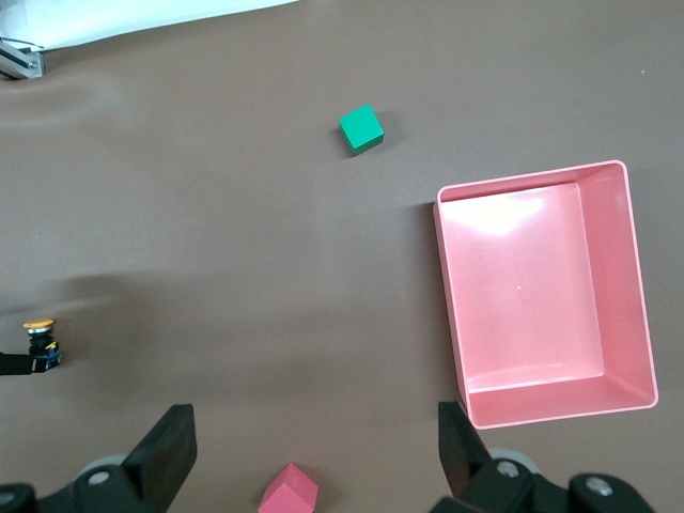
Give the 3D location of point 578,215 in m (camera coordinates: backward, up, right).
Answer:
(-0.617, 0.064, 0.351)

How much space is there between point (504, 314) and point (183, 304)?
0.501 m

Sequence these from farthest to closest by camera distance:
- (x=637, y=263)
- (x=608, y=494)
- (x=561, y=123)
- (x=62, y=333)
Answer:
(x=62, y=333)
(x=561, y=123)
(x=637, y=263)
(x=608, y=494)

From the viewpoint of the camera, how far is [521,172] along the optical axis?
62.1cm

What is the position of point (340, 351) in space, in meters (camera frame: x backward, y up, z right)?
(-0.644, -0.144, -0.007)

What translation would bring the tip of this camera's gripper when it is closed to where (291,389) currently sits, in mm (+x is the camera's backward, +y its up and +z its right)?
(-486, -147, -73)

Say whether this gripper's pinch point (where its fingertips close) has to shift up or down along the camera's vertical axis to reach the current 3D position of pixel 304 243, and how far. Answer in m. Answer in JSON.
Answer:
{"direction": "up", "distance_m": 0.083}

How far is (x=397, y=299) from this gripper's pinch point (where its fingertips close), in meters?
0.482

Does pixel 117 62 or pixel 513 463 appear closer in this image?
pixel 513 463

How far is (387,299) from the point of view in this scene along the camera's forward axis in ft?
2.093

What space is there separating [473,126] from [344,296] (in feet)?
1.062

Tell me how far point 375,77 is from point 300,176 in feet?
0.620

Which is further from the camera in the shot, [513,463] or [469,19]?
[469,19]

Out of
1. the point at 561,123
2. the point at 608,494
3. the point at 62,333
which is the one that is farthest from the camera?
the point at 62,333

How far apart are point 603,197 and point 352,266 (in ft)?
1.215

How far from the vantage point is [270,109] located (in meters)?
0.638

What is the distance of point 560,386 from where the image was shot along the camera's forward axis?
2.009 ft

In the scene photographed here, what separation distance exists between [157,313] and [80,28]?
1.521 ft

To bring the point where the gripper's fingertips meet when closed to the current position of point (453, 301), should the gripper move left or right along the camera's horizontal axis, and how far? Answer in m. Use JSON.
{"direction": "right", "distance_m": 0.154}

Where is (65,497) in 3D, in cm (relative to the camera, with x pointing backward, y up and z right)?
(-10.0, -5.8, -6.8)

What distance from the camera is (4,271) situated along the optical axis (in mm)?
665

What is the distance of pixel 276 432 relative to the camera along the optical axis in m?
0.653

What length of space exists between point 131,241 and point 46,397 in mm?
295

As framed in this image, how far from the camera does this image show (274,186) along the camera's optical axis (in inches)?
25.27

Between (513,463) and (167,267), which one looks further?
(167,267)

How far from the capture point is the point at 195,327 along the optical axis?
2.149 ft

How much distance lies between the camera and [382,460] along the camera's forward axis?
645 millimetres
